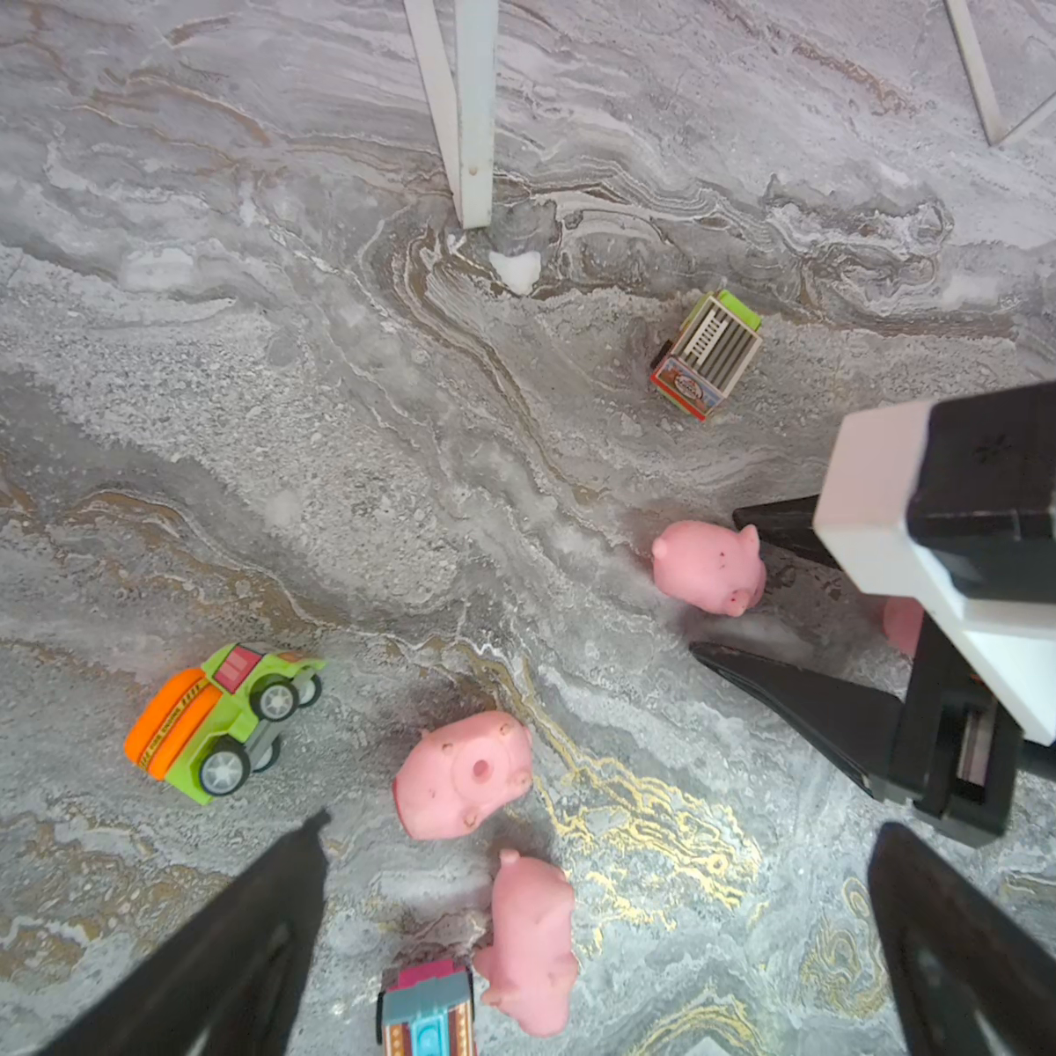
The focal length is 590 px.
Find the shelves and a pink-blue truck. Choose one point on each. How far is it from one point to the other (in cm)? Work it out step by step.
Shelves: at (474, 109), depth ~ 18.3 cm
Pink-blue truck: at (427, 1010), depth ~ 17.4 cm
Difference in the image plane ~ 25.4 cm
Depth difference = 18.3 - 17.4 = 0.9 cm
Distance = sqrt(difference in the image plane**2 + depth difference**2) = sqrt(25.4**2 + 0.9**2) = 25.4 cm
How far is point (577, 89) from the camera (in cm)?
26.3
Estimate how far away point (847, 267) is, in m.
0.283
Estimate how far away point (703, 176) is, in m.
0.271
